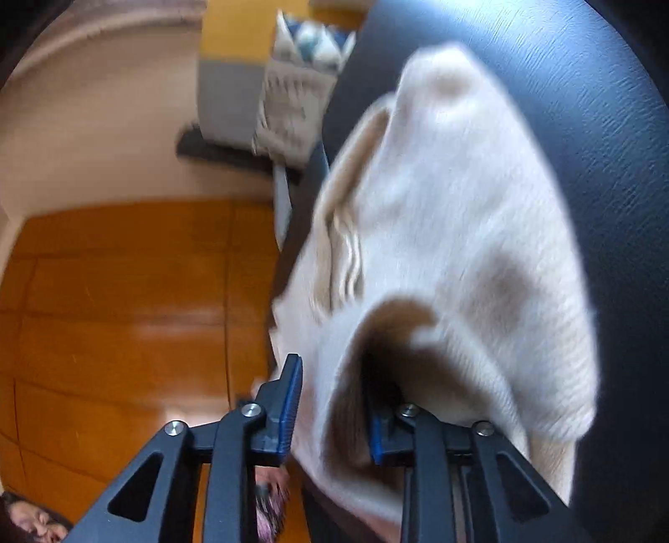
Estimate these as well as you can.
### Tell me which of the spot at (160, 320) and the patterned white-and-blue cushion at (297, 100) sits nearer to the lens.
patterned white-and-blue cushion at (297, 100)

### how far away is the spot at (255, 270) from the camera in this shot
(Unit: centimetres) Just the number.
118.1

### the depth at the spot at (157, 287) in centimetres? Just the number.
99.9

